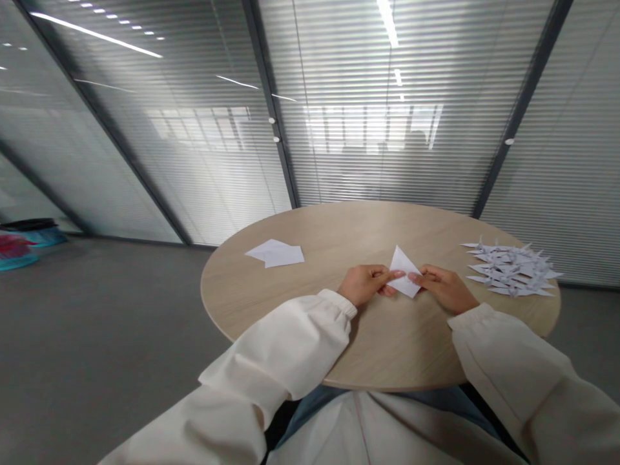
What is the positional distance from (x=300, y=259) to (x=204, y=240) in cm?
190.2

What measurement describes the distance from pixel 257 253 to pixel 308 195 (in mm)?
881

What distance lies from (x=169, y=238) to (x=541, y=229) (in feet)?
9.50

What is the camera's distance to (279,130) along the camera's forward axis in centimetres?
113.7

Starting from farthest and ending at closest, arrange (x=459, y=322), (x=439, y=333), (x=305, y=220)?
1. (x=305, y=220)
2. (x=439, y=333)
3. (x=459, y=322)

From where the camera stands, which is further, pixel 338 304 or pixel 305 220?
pixel 305 220

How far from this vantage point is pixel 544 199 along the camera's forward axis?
76.7 cm

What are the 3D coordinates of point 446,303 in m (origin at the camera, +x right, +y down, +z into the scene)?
(0.195, 0.138, 0.261)

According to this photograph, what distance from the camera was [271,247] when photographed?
1.922 ft

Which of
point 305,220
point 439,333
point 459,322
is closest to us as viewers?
point 459,322

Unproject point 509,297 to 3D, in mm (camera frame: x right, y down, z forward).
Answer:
(366, 163, 304)

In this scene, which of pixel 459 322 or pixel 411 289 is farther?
pixel 411 289

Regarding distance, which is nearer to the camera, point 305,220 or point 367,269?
point 367,269

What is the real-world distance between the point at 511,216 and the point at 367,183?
124.8 centimetres

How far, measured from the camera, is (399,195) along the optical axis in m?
1.65

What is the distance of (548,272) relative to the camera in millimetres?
324

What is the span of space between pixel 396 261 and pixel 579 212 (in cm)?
127.6

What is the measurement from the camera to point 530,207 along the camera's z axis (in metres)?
0.81

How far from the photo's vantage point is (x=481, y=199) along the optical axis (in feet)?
3.02

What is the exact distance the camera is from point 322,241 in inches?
24.14

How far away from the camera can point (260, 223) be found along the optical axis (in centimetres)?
74.7

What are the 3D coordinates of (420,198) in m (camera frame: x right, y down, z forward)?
(0.901, -0.385, 1.553)

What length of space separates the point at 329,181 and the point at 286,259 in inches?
63.97
